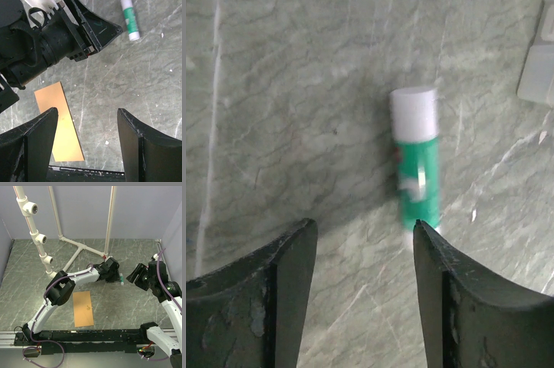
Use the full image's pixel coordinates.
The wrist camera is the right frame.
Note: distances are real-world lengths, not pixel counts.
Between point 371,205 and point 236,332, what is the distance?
0.109m

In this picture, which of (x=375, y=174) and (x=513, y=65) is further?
(x=513, y=65)

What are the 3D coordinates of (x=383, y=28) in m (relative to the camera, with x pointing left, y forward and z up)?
(-0.006, 0.142, 0.067)

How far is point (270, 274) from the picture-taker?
87mm

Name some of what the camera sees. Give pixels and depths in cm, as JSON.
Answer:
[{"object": "glue stick", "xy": [415, 169], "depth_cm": 15.6}]

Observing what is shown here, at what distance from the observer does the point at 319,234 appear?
158mm

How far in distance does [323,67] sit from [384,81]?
0.030 metres

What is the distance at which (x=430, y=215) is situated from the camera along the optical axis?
0.168m

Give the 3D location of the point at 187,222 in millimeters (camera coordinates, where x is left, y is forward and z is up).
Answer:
(69, 127, -14)

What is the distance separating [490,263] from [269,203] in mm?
171

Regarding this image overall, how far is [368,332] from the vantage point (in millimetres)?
195

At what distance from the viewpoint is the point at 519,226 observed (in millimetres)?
243

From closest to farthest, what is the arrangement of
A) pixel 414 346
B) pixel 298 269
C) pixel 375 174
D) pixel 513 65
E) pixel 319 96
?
pixel 298 269 < pixel 319 96 < pixel 375 174 < pixel 513 65 < pixel 414 346

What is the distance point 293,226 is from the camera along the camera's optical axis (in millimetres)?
149

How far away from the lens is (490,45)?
175 millimetres

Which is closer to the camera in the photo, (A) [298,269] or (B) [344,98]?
(A) [298,269]

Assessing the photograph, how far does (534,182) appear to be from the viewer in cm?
23.5

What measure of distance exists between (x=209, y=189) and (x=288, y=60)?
58 millimetres
